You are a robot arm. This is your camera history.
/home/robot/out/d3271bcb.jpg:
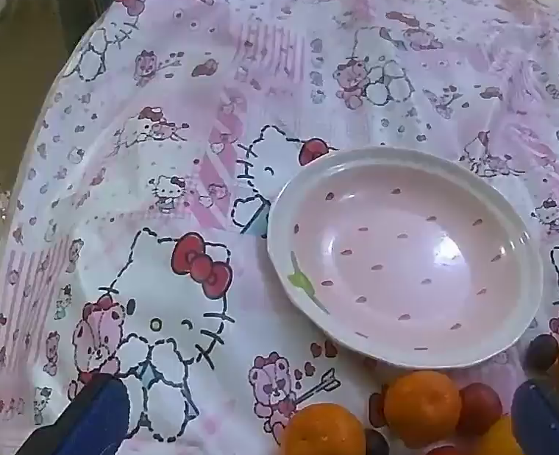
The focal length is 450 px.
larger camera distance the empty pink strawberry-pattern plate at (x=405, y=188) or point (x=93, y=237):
empty pink strawberry-pattern plate at (x=405, y=188)
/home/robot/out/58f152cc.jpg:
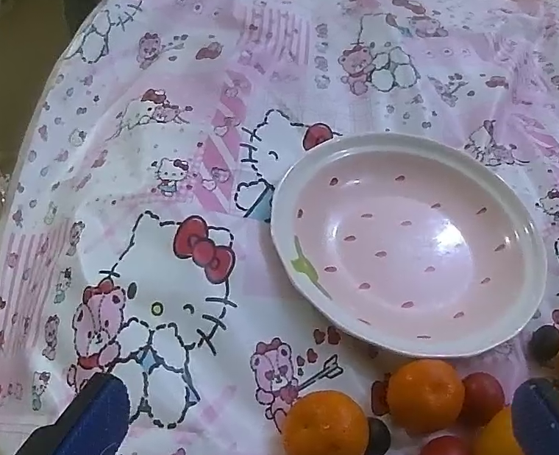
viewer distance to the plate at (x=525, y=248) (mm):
302
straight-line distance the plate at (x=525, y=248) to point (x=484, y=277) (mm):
40
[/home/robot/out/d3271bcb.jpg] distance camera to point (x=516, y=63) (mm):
507
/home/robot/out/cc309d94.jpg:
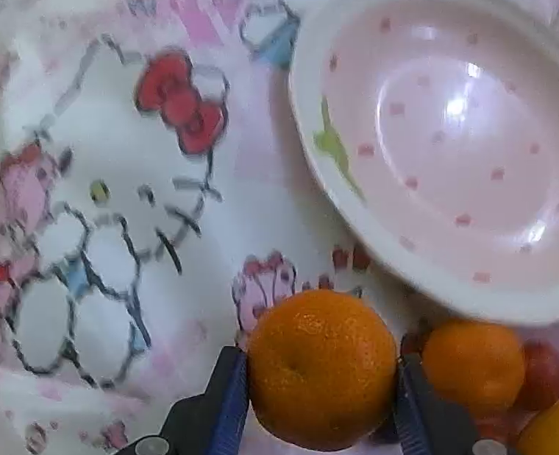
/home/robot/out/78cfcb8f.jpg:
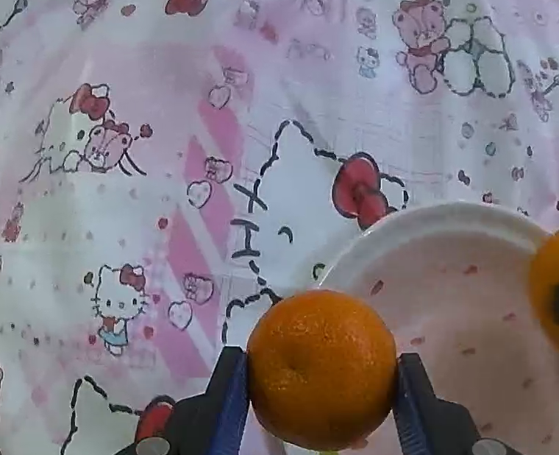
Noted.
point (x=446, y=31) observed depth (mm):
275
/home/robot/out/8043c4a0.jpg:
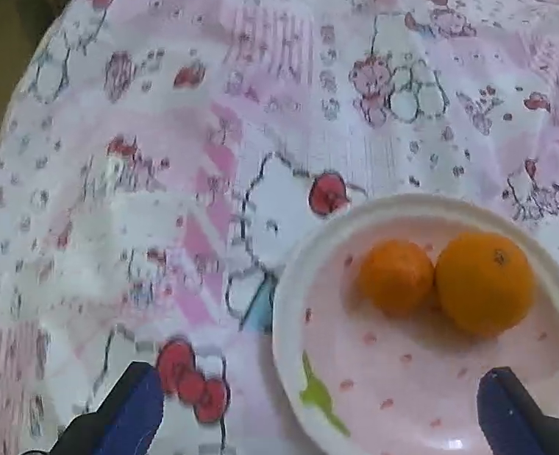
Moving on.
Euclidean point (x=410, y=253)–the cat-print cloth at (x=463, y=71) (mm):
249
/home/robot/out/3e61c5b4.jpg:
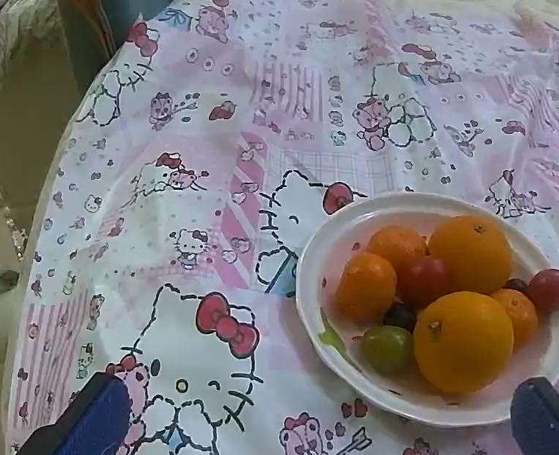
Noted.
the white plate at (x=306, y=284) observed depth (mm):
295
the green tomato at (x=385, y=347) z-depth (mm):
263
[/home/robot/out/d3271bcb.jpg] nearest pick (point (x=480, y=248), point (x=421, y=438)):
point (x=421, y=438)
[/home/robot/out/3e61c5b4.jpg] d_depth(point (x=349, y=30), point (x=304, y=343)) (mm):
303
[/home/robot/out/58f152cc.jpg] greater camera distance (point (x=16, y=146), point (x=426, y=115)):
point (x=16, y=146)
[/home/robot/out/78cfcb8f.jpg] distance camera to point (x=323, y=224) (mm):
228
